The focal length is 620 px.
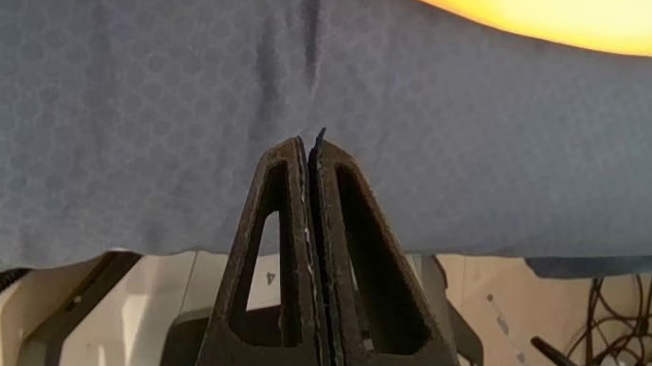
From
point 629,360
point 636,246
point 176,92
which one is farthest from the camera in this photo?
point 629,360

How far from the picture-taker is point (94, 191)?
7.99 inches

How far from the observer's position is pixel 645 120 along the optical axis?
0.339 m

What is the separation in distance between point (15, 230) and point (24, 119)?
0.049 m

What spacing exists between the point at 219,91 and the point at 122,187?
4.7 cm

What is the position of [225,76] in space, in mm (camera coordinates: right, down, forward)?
(-34, -35, 203)

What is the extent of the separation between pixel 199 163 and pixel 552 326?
1.123m

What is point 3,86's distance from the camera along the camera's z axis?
16.8cm

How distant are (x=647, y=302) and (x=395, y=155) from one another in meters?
1.295

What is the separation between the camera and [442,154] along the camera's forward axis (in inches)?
10.79

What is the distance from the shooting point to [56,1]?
0.166 meters

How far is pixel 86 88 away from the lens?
18.1 centimetres

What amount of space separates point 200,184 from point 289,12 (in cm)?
6.9

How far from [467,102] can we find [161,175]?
0.433ft

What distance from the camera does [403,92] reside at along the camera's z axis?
24.6cm

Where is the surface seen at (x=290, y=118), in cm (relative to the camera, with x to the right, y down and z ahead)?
(-1.3, -2.3, 22.1)

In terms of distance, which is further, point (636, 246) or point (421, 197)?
point (636, 246)

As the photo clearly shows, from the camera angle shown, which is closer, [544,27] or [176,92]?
[176,92]

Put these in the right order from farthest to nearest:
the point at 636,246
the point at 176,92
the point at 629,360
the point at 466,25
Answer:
the point at 629,360
the point at 636,246
the point at 466,25
the point at 176,92

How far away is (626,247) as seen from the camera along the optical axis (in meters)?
0.430

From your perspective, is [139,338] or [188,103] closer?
[188,103]

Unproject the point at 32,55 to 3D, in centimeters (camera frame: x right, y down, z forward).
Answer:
(-8.4, -3.7, 16.8)

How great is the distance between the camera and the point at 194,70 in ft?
0.643
